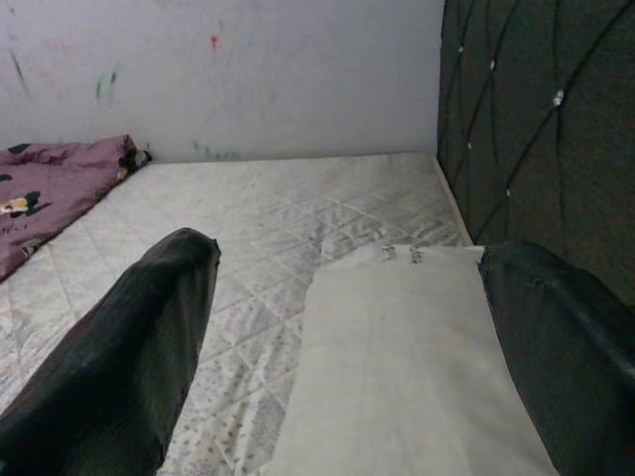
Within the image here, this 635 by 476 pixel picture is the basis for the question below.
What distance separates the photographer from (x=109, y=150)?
1400mm

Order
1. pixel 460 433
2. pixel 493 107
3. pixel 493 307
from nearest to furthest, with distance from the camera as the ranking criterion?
pixel 493 307, pixel 460 433, pixel 493 107

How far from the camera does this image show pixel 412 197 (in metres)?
1.068

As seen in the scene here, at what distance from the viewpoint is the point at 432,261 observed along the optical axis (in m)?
0.565

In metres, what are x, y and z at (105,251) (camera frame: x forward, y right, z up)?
(0.975, -0.512, -0.040)

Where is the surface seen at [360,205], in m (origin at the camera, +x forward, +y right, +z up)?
(1.060, 0.112, 0.076)

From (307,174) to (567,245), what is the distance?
91.1cm

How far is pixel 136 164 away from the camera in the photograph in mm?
1454

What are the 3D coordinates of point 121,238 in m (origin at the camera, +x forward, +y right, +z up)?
(1.022, -0.497, -0.009)

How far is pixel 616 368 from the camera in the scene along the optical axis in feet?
0.198

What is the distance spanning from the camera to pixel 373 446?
33.6 centimetres

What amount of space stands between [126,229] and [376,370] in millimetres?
881

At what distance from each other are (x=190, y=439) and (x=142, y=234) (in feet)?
2.087

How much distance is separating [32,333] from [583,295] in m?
0.895

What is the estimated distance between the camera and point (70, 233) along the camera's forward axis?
107.5cm

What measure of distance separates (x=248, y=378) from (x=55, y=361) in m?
0.593

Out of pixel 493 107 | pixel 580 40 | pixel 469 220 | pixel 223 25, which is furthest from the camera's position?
pixel 223 25

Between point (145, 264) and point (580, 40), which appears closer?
point (145, 264)

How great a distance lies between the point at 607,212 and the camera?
1.229 ft

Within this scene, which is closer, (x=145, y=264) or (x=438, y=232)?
(x=145, y=264)

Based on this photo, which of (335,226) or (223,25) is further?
(223,25)

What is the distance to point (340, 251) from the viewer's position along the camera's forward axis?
2.908 feet

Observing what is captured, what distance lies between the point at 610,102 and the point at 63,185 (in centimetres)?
144.4
